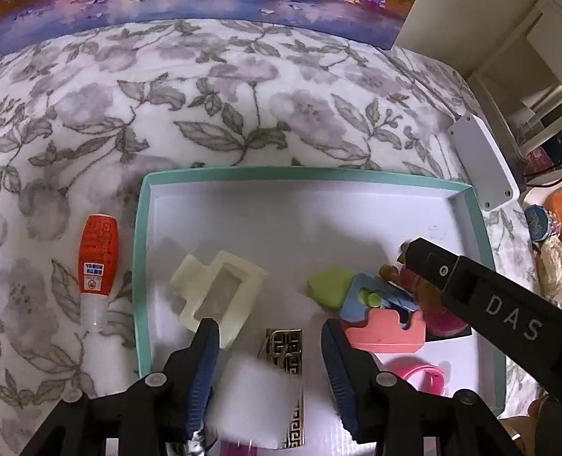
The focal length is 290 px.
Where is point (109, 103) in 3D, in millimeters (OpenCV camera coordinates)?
(-149, -115, 203)

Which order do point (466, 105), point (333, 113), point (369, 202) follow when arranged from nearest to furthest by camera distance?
point (369, 202) → point (333, 113) → point (466, 105)

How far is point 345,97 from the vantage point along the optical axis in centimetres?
27.2

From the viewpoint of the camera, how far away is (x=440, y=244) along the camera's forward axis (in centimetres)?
23.9

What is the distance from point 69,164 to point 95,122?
4.5cm

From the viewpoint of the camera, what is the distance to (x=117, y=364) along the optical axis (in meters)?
0.15

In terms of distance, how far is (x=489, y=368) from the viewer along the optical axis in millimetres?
200

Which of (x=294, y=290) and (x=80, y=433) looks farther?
(x=294, y=290)

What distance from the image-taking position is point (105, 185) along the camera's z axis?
18.5cm

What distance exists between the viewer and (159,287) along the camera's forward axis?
0.559ft

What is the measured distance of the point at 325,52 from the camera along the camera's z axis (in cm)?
30.2

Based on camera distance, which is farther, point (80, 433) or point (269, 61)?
point (269, 61)

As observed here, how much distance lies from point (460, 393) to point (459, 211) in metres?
0.24

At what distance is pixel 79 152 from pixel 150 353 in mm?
173

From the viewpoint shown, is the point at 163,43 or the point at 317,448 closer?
the point at 317,448

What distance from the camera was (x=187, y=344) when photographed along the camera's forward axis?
162 millimetres

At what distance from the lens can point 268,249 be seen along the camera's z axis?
19.7 cm

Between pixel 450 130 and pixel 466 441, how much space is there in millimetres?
358

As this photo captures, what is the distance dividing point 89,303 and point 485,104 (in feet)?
2.17

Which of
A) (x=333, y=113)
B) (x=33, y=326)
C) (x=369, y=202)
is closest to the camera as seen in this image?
(x=33, y=326)

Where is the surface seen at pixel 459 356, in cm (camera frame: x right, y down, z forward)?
(16.7, 11.3, 20.6)

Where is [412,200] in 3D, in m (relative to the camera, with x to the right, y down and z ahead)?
(0.122, -0.028, 0.247)

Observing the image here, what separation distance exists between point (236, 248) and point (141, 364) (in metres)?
0.10
